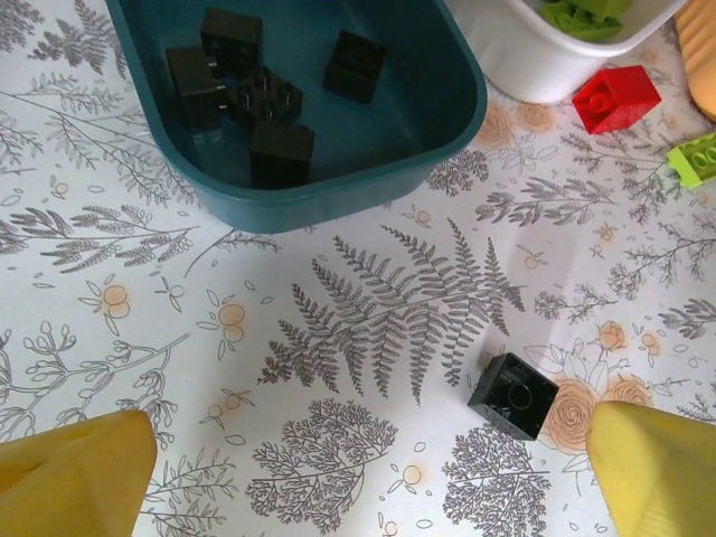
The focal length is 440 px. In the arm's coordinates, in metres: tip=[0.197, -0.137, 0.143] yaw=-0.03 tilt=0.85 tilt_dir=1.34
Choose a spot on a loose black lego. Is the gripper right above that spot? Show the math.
Loose black lego: pixel (512, 395)
Going straight down, the gripper lands at: (309, 435)
Error right in the image ≈ 0.098 m
Error up in the image ≈ 0.017 m
Image right, in the arm's axes = (cos(yaw), sin(yaw)) = (cos(-0.03), sin(-0.03)) = (1.000, -0.030)
Image up, in the arm's axes = (-sin(yaw), cos(yaw)) = (0.030, 1.000)
Move = error right · image right + error up · image up = 0.098 · (1.000, -0.030) + 0.017 · (0.030, 1.000) = (0.099, 0.014) m
Goal = tip + move = (0.197, -0.137) + (0.099, 0.014) = (0.296, -0.123) m
Distance to move = √(0.099² + 0.014²) = 0.100 m
Lined up (within 0.02 m)? 0.100 ≥ 0.02, so no
